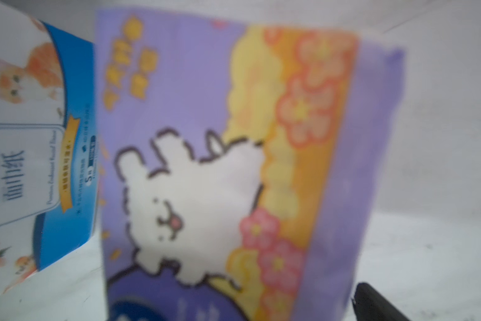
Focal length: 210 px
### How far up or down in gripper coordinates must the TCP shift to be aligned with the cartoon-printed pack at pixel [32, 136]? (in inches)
up by 2.4in

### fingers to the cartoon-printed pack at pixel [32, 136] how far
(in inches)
5.0in

